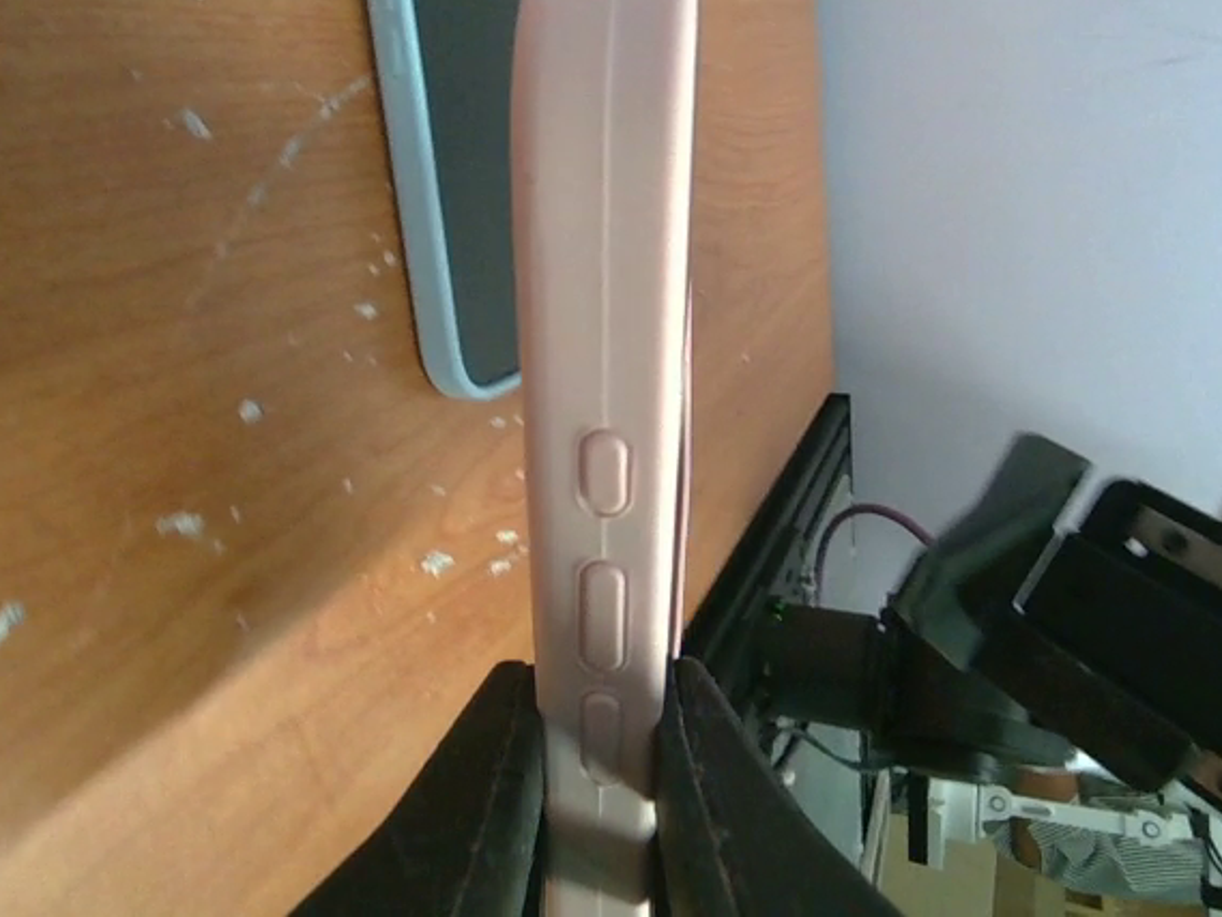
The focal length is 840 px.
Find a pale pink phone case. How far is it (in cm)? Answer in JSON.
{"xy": [606, 13], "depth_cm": 5.5}
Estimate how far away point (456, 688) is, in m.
0.24
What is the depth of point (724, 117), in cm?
42.7
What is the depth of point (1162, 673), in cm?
21.0
